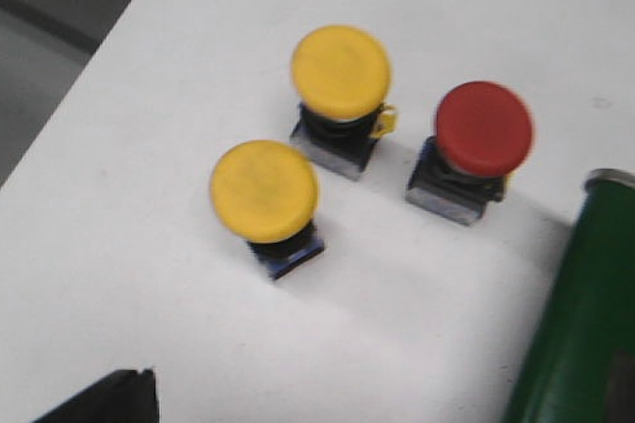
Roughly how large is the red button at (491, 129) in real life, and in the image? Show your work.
Actual size ≈ 3.6 cm
Edge pixels: (436, 129), (531, 129)
Size in the image = 531 − 436 = 95 px
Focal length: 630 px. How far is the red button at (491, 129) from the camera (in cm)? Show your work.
Distance = focal length × actual size ÷ size in the image = 630 × 3.6 ÷ 95 = 23.9 cm
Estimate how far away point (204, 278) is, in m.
0.290
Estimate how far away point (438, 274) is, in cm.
30.0
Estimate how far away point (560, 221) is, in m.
0.312
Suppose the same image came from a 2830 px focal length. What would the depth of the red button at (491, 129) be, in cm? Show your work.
Distance = focal length × actual size ÷ size in the image = 2830 × 3.6 ÷ 95 = 107.2 cm
